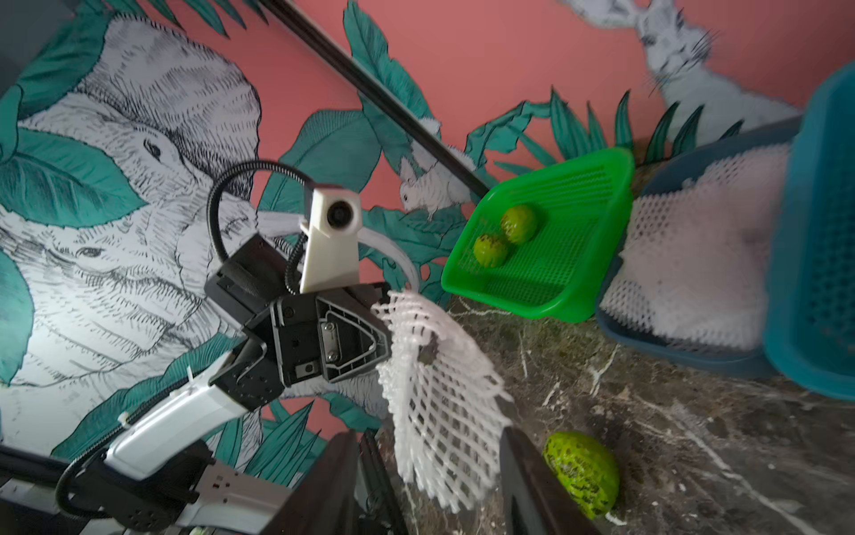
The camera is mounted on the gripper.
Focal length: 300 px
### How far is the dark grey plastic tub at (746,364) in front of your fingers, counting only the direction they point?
Depth-wise, along the approach, the dark grey plastic tub at (746,364) lies in front of the fingers by 12.9 cm.

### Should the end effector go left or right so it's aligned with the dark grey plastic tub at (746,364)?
To grasp the dark grey plastic tub at (746,364), the jaws have to slide right.

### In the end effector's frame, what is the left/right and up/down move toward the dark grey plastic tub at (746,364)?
To center the dark grey plastic tub at (746,364) on the tool axis, the gripper moves 26.5 cm right and 8.4 cm down.

